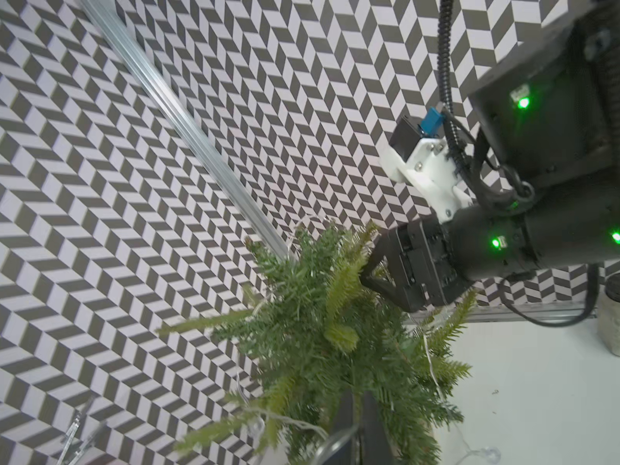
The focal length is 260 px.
quick q: the spot at pixel (57, 405) under 16cm from the cam? nope
From where the camera stands, is the spot at pixel (466, 273) or the spot at pixel (224, 108) closer? Tell me briefly. The spot at pixel (466, 273) is closer to the camera.
Which is closer: the spot at pixel (529, 24), the spot at pixel (305, 183)? Tell me briefly. The spot at pixel (529, 24) is closer.
